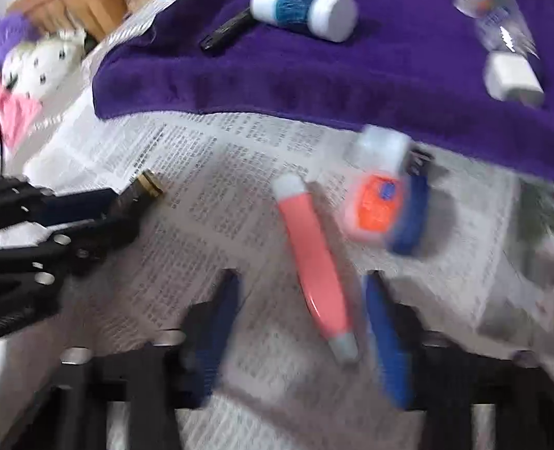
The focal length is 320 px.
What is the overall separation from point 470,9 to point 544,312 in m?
0.228

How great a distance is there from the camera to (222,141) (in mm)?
186

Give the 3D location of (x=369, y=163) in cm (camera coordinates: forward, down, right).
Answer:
(13.6, -2.7, 4.1)

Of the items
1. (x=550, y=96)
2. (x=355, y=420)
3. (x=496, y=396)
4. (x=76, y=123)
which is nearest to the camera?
(x=496, y=396)

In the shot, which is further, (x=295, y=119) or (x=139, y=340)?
(x=295, y=119)

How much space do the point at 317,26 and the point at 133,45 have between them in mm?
148

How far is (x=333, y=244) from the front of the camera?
14.2cm

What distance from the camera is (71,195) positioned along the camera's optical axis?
0.162m

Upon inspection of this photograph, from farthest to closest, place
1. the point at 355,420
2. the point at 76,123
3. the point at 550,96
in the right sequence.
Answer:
the point at 76,123
the point at 550,96
the point at 355,420

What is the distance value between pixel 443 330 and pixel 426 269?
0.093ft

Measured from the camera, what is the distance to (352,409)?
0.355 ft

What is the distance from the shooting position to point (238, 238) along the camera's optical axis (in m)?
0.155

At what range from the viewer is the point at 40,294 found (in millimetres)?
102

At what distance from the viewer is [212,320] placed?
0.298 ft

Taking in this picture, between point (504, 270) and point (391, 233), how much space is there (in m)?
0.059

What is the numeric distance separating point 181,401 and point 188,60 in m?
0.184

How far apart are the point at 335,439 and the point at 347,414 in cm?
1.2

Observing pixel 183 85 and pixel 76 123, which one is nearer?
pixel 183 85

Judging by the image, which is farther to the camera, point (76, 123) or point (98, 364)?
point (76, 123)

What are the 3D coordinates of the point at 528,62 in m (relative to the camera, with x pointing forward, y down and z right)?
(0.120, -0.090, 0.142)

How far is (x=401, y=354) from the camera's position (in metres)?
0.075

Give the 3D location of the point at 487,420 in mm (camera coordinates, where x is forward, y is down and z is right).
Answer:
(90, 82, 82)

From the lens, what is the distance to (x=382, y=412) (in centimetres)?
10.5
